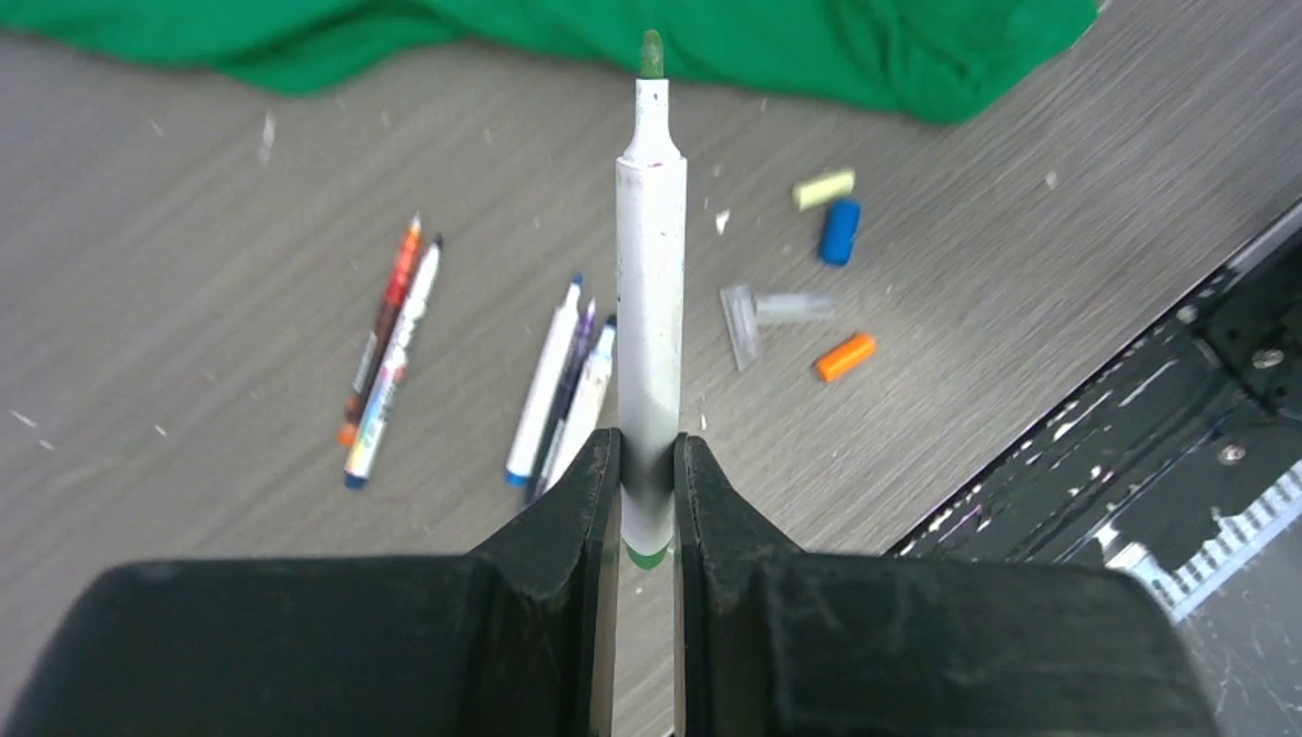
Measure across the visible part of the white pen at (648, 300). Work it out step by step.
Physical size ≈ 1.3 cm
Edge pixels: (616, 300), (684, 300)
Apparent size = 684 - 616 = 68 px
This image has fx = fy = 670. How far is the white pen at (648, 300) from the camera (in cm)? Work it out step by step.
Distance from the camera = focal length × physical size / apparent size = 670 × 1.3 / 68 = 12.8 cm
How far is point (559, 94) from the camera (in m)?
0.348
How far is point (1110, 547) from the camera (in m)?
0.352
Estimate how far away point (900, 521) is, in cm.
35.0
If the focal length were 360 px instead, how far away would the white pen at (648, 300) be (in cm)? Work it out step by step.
Distance from the camera = focal length × physical size / apparent size = 360 × 1.3 / 68 = 6.9 cm
